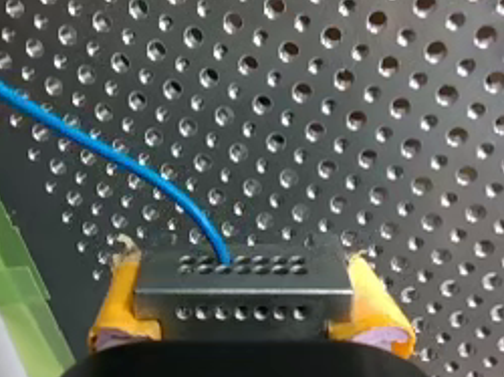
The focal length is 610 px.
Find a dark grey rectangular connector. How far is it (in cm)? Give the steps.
Pixel: (273, 297)
Edge pixels: (135, 301), (350, 286)
Apparent size = √((350 - 135)² + (301 - 286)²) = 216 px
Actual size ≈ 4.0 cm
Depth = focal length × actual size / apparent size = 610 × 4.0 / 216 = 11.3 cm
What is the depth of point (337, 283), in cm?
11.3
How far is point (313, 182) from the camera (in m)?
0.30
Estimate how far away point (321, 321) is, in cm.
11.3
